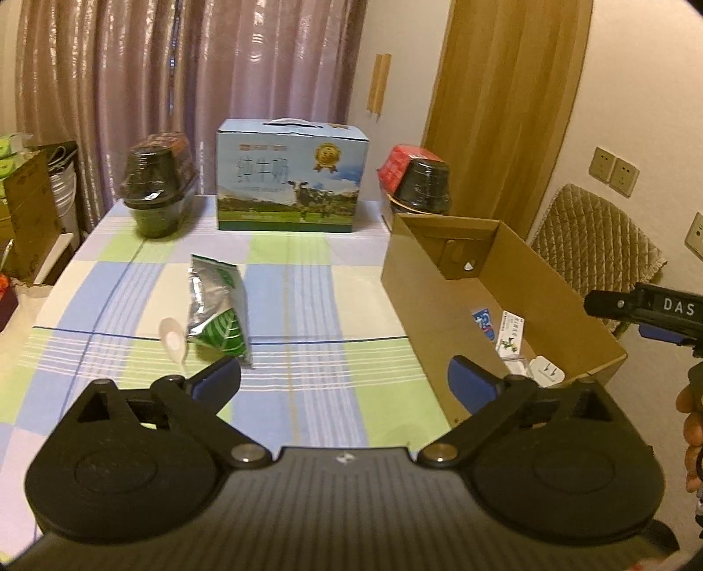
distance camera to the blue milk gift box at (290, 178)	57.5 centimetres
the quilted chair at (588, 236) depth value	71.9 centimetres
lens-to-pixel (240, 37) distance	111.1 centimetres
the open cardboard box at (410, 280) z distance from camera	44.3 centimetres
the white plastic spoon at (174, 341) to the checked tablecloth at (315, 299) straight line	21.8 centimetres
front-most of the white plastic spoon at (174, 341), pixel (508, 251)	the white plastic spoon at (174, 341)
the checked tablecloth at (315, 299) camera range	49.8 centimetres
